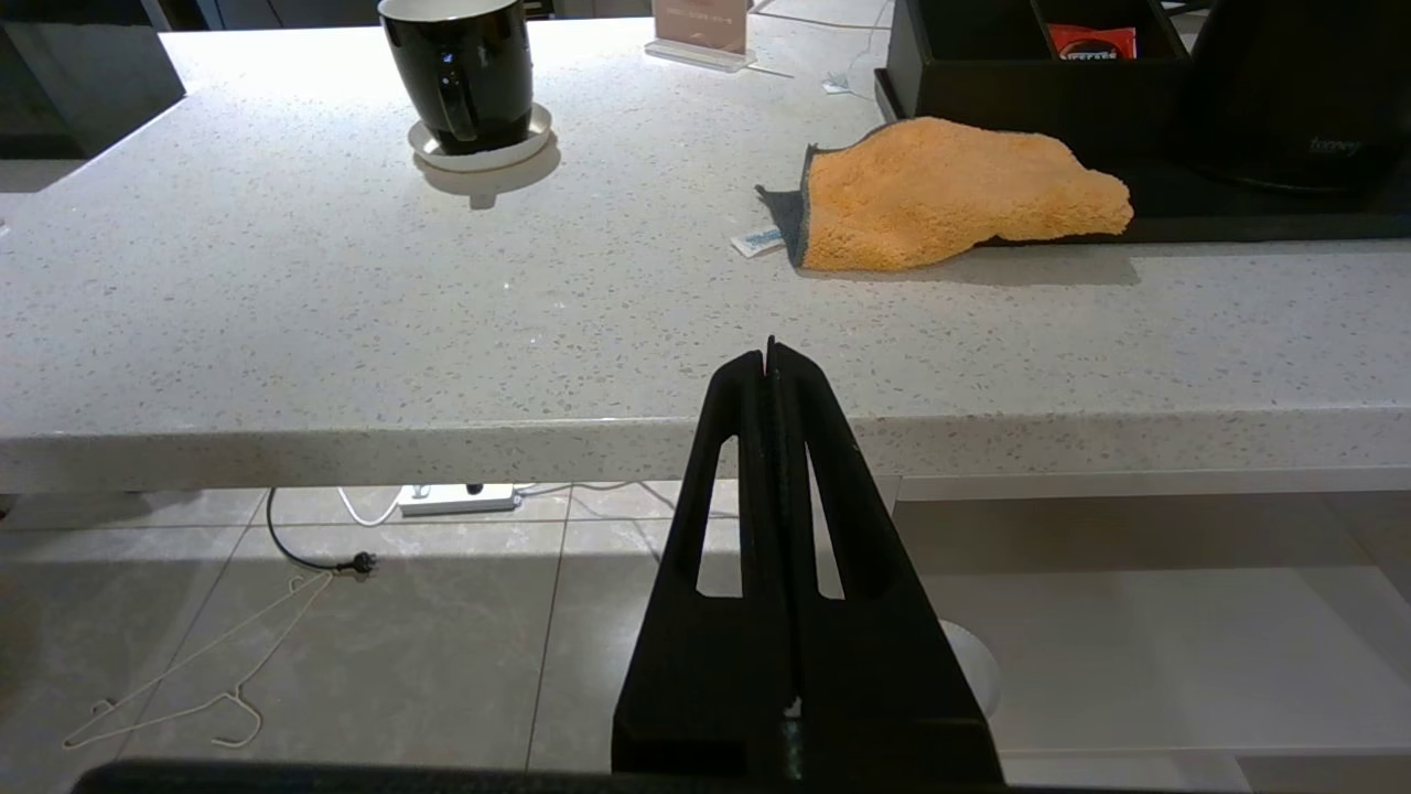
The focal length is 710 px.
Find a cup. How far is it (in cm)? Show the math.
Position in the image: (463, 71)
Opposite edges: (401, 78), (530, 72)
Size in the image = √((530 - 401)² + (78 - 72)²) = 129 px
True size ≈ 8.2 cm
Depth = focal length · true size / size in the image = 710 · 8.2 / 129 = 45.1 cm
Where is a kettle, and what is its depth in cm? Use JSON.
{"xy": [1284, 88], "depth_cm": 40.6}
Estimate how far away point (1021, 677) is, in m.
0.631
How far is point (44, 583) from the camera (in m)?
1.260
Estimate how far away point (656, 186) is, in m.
0.466
